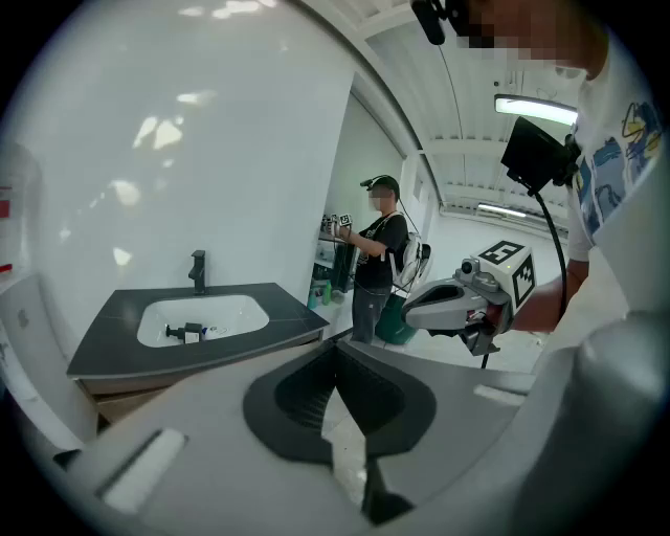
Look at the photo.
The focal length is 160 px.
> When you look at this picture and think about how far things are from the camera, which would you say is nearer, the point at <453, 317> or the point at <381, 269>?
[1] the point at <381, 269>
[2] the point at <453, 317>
[2]
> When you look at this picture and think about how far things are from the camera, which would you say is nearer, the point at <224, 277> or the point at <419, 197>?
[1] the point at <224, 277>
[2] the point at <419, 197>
[1]
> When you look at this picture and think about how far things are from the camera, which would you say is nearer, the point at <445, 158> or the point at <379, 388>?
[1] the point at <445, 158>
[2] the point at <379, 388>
[2]
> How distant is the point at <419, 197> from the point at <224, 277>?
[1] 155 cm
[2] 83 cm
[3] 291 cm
[3]
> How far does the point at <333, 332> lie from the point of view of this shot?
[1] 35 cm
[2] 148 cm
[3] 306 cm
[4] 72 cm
[2]
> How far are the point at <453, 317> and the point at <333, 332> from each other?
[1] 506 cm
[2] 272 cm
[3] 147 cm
[3]
